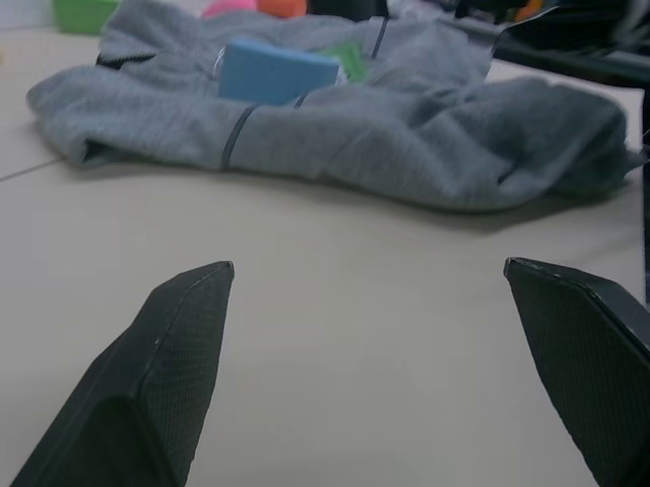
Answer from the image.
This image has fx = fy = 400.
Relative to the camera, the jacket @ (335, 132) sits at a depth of 0.249 meters.
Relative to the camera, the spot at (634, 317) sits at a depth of 0.065 meters.
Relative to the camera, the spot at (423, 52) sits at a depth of 0.460 meters.
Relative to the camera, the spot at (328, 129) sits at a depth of 0.249 meters.
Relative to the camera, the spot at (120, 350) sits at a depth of 0.062 meters.
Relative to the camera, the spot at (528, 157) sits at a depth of 0.257 meters.
